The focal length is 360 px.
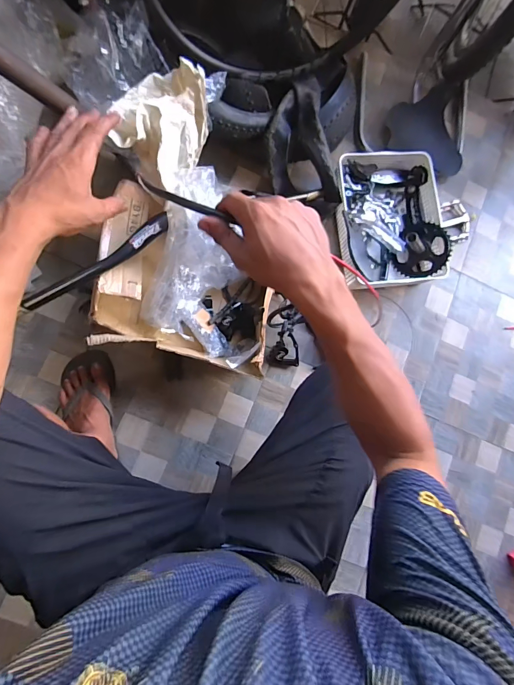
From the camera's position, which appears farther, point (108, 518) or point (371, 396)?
point (108, 518)

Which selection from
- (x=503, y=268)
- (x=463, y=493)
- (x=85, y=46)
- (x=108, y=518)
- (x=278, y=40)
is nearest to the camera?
(x=108, y=518)

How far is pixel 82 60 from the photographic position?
71.8 centimetres

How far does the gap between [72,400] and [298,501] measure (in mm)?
513

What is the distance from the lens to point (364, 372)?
37.7 cm

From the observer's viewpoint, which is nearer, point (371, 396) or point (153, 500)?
point (371, 396)

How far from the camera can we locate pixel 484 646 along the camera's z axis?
22.4cm

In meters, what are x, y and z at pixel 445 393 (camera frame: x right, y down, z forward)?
(0.489, 0.133, 0.946)

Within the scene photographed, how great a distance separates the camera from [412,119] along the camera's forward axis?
38.59 inches

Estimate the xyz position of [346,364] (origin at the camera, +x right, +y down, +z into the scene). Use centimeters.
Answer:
(9.4, 2.3, 38.1)

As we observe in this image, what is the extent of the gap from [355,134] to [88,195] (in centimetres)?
83.0

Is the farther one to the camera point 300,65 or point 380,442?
point 300,65

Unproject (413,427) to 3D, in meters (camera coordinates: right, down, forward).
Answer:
(0.165, 0.090, 0.383)

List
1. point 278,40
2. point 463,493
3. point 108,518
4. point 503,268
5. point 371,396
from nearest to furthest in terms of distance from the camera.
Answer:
1. point 371,396
2. point 108,518
3. point 278,40
4. point 463,493
5. point 503,268

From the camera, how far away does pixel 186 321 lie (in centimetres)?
76.5

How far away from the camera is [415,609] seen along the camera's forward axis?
0.857ft

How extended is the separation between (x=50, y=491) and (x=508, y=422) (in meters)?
1.06

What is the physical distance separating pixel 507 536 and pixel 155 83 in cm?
128.4

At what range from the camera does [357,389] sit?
0.39 m

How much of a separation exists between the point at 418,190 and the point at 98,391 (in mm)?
920

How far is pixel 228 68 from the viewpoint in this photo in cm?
79.8

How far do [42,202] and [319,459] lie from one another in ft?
1.60

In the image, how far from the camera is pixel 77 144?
0.38 m
